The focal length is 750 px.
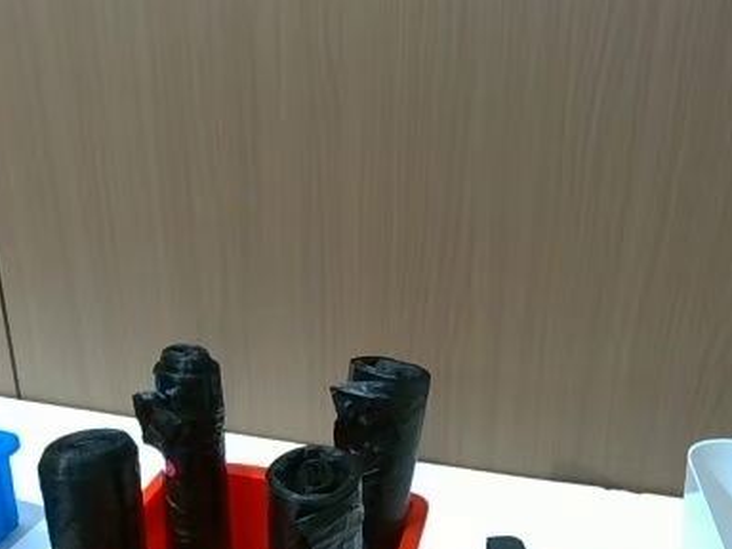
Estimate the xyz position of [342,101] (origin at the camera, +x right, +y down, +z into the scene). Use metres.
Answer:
(-0.019, -0.128, 0.572)

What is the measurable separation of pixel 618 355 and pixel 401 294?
0.557 feet

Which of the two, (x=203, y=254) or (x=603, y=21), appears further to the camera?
(x=203, y=254)

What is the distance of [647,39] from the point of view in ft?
1.675

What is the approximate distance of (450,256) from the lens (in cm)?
58.3

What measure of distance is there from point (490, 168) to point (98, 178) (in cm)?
33.0

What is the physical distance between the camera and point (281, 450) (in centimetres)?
65.2

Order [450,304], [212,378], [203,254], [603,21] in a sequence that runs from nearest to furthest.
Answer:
[212,378] < [603,21] < [450,304] < [203,254]

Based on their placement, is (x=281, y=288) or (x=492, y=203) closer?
(x=492, y=203)

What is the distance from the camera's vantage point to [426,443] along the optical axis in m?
0.634

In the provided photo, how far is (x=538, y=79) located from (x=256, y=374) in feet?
1.087

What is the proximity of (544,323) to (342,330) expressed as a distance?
16.1cm

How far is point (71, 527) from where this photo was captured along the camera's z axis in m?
0.318

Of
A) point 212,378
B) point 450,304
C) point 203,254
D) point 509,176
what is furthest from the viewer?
point 203,254

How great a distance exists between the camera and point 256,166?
602 millimetres

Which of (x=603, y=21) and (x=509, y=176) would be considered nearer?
(x=603, y=21)

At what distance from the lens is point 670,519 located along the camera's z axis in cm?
55.9

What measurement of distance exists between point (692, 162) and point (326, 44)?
26.7 cm

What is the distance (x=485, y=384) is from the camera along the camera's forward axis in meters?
0.605

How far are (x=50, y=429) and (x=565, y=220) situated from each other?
48.7cm

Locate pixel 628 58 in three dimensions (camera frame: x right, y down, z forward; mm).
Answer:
(171, -141, 516)

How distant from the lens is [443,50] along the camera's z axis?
21.45 inches

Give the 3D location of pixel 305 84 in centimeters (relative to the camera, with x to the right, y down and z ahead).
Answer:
(-4.6, -14.2, 57.5)
